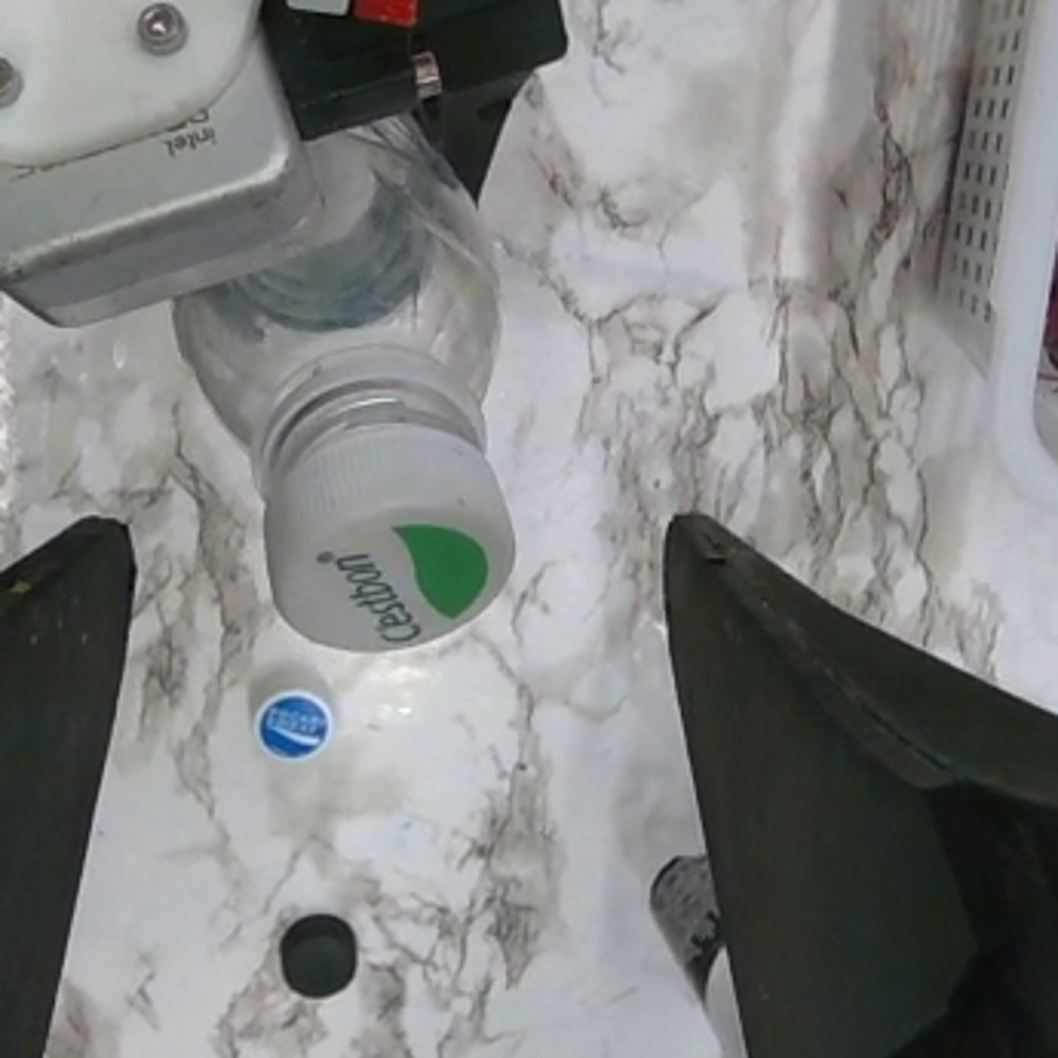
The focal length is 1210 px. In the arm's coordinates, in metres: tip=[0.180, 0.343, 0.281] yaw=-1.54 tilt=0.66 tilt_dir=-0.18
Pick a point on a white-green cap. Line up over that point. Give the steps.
White-green cap: pixel (391, 541)
Spot straight below the gripper: (394, 542)
Gap right in the image: about -0.001 m
Gap up in the image: about 0.001 m
Image right, in the arm's axes = (cos(yaw), sin(yaw)) = (cos(-1.54), sin(-1.54)) = (0.031, -1.000)
Image up, in the arm's axes = (-sin(yaw), cos(yaw)) = (1.000, 0.031)
Move = gap right * image right + gap up * image up = -0.001 * (0.031, -1.000) + 0.001 * (1.000, 0.031) = (0.001, 0.001) m
New position = tip + move = (0.180, 0.343) + (0.001, 0.001) = (0.181, 0.344) m
Length of the move = sqrt(0.001^2 + 0.001^2) = 0.001 m
Lined up already (within 0.02 m)? 0.001 < 0.02, so yes
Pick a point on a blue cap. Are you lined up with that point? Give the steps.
Blue cap: pixel (292, 722)
Spot straight below the gripper: (394, 542)
Gap right in the image: about -0.011 m
Gap up in the image: about -0.162 m
Image right, in the arm's axes = (cos(yaw), sin(yaw)) = (cos(-1.54), sin(-1.54)) = (0.031, -1.000)
Image up, in the arm's axes = (-sin(yaw), cos(yaw)) = (1.000, 0.031)
Move = gap right * image right + gap up * image up = -0.011 * (0.031, -1.000) + (-0.162) * (1.000, 0.031) = (-0.162, 0.006) m
New position = tip + move = (0.180, 0.343) + (-0.162, 0.006) = (0.018, 0.349) m
Length of the move = sqrt((-0.162)^2 + 0.006^2) = 0.162 m
Lined up (within 0.02 m)? 0.162 >= 0.02, so no
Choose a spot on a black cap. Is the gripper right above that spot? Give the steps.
Black cap: pixel (320, 958)
Spot straight below the gripper: (394, 542)
Gap right in the image: about -0.005 m
Gap up in the image: about -0.266 m
Image right, in the arm's axes = (cos(yaw), sin(yaw)) = (cos(-1.54), sin(-1.54)) = (0.031, -1.000)
Image up, in the arm's axes = (-sin(yaw), cos(yaw)) = (1.000, 0.031)
Move = gap right * image right + gap up * image up = -0.005 * (0.031, -1.000) + (-0.266) * (1.000, 0.031) = (-0.266, -0.003) m
New position = tip + move = (0.180, 0.343) + (-0.266, -0.003) = (-0.086, 0.340) m
Length of the move = sqrt((-0.266)^2 + (-0.003)^2) = 0.266 m
Lined up (within 0.02 m)? 0.266 >= 0.02, so no
